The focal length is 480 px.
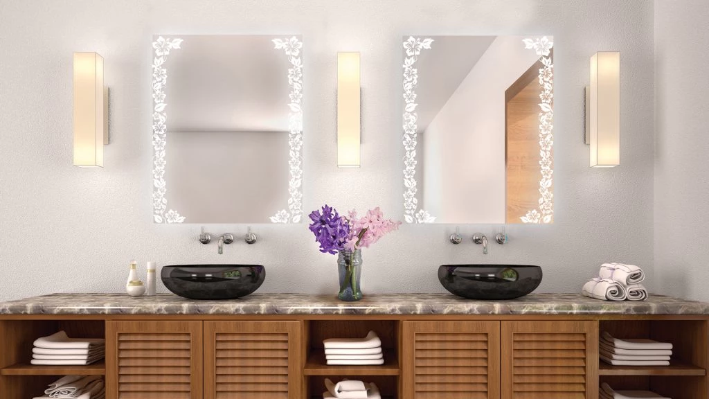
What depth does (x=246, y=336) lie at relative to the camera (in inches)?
83.5

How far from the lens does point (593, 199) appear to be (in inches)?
103

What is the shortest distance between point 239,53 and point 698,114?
2.31m

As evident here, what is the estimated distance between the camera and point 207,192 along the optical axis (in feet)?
8.55

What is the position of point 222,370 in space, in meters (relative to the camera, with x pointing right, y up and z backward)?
(-0.58, -0.75, -2.12)

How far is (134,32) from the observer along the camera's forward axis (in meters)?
2.64

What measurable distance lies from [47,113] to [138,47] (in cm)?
61

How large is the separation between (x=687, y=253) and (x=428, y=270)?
1.26 m

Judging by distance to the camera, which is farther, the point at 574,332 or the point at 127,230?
the point at 127,230

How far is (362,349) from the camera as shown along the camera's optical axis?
7.16ft

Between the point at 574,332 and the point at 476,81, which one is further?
the point at 476,81

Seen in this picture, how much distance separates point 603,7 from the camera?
8.69 ft

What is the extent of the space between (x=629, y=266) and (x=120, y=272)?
259 cm

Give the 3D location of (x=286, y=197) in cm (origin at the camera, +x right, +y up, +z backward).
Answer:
(-37, 1, -261)

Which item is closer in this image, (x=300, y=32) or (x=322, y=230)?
(x=322, y=230)

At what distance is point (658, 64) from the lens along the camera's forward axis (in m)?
2.60

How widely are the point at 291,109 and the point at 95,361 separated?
62.0 inches

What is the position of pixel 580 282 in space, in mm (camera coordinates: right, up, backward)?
(1216, -445, -2598)

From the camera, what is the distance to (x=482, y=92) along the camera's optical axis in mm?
2609

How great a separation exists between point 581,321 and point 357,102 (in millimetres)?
1489

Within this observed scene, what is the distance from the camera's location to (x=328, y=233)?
222 cm
